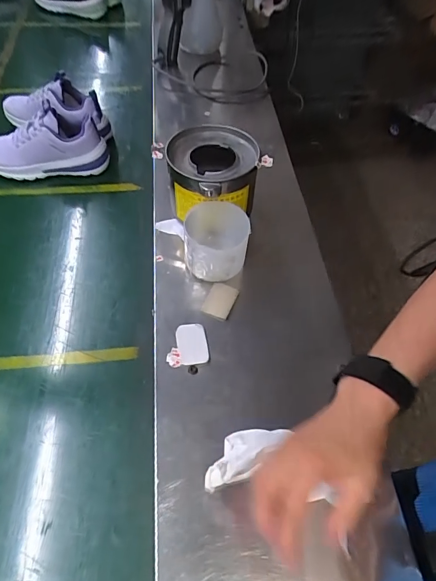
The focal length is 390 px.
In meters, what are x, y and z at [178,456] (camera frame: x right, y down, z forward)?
(-0.045, 0.189, 0.443)

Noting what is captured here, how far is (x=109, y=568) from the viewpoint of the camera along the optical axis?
0.408m

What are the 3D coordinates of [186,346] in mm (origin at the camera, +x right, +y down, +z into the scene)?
(-42, 75, 520)

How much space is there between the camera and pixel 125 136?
78.0cm

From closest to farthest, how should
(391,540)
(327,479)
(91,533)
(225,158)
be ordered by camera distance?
(327,479)
(91,533)
(391,540)
(225,158)

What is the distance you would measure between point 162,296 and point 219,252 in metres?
0.107

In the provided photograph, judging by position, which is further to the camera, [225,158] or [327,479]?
[225,158]

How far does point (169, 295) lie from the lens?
562mm

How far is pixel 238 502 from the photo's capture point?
42.4 centimetres

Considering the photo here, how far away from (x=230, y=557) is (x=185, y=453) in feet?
0.360

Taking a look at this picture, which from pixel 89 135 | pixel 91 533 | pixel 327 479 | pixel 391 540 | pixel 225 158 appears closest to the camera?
pixel 327 479

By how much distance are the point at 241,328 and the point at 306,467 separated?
26.6cm

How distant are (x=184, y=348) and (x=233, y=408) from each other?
0.326ft

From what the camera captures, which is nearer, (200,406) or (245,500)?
(245,500)

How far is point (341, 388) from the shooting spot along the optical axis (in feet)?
1.139

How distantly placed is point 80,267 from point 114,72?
69.6cm

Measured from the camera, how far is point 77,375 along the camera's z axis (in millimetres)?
523

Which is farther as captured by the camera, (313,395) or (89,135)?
(89,135)

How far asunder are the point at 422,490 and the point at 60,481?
0.433 meters

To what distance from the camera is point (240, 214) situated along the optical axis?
0.572m

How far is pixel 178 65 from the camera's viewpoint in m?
0.956

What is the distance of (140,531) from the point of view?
42.5cm

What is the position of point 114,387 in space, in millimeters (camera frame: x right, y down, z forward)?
(-137, 128, 517)
